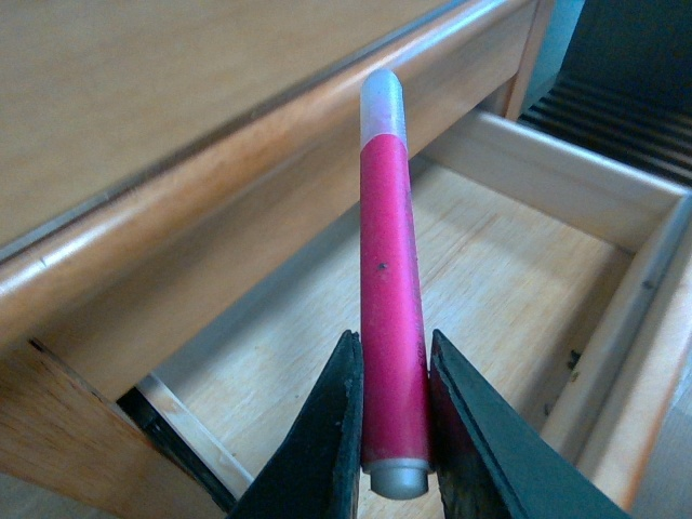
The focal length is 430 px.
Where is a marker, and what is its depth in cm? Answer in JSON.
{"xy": [395, 451], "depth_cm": 8.1}
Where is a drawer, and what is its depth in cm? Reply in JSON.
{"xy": [554, 248], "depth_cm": 37.7}
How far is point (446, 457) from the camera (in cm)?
7.1
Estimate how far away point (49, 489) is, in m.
0.18
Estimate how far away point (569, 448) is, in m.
0.21
